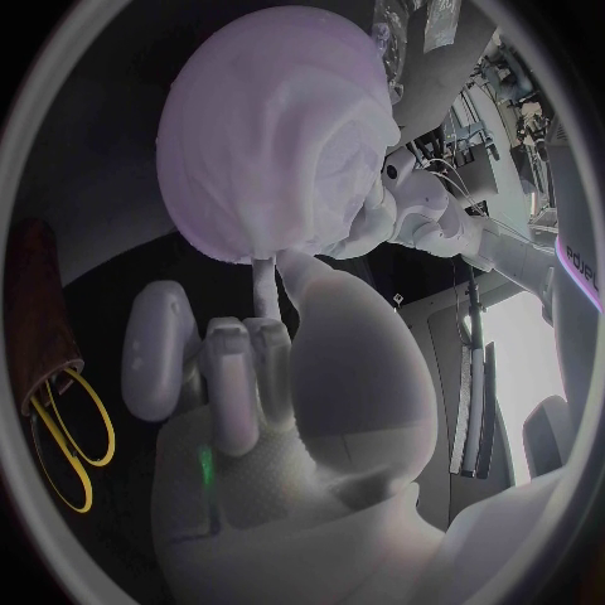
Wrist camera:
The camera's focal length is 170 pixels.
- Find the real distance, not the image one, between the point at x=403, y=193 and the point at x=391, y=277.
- About 2612 mm apart.
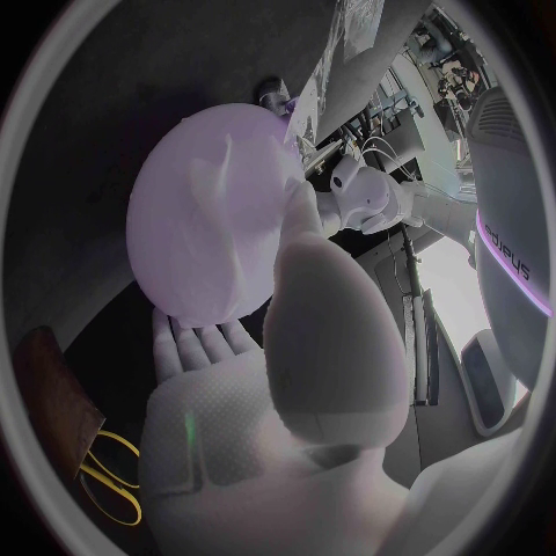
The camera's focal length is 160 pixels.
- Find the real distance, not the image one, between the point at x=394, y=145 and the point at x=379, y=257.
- About 1659 mm apart.
